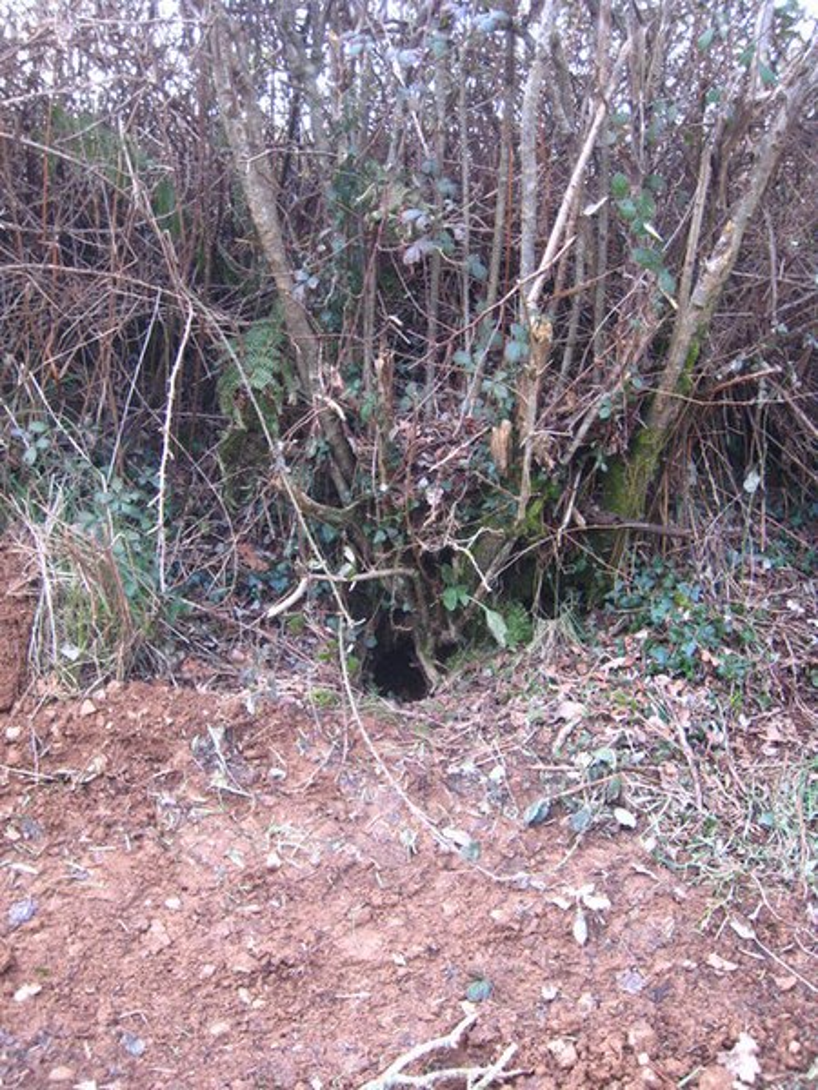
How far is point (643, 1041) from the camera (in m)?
2.654
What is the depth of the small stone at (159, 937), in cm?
286.3
